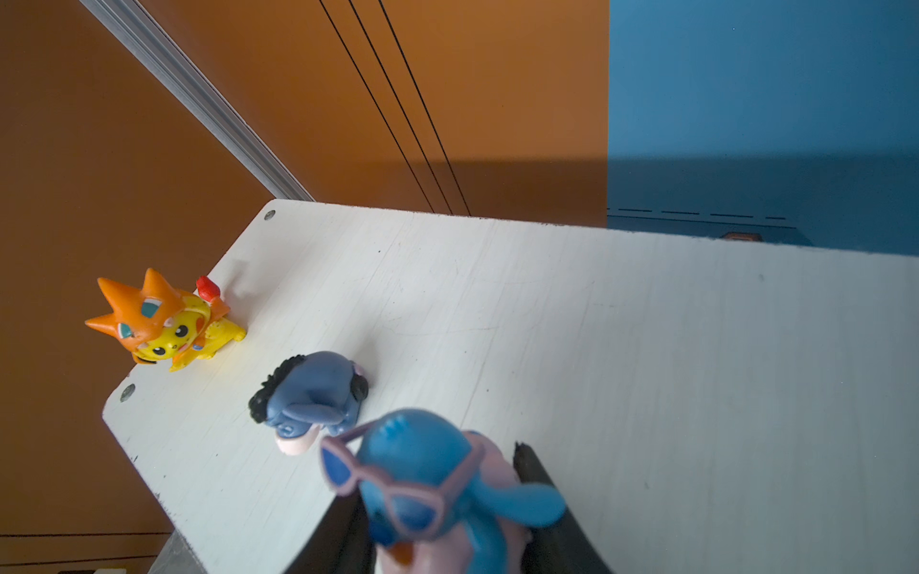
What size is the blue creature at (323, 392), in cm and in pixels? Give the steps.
Physical size ~ 4.7 cm
Edges: (249, 401), (367, 388)
Size in pixels = sqrt((367 - 249)**2 + (401 - 388)**2) = 119 px
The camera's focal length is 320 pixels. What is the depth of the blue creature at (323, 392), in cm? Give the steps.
Depth = focal length * physical size / size in pixels = 320 * 4.7 / 119 = 12.6 cm
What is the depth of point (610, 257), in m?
0.147
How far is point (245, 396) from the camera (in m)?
0.186
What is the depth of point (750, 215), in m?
0.328
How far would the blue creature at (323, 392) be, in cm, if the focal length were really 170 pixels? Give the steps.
Depth = focal length * physical size / size in pixels = 170 * 4.7 / 119 = 6.7 cm
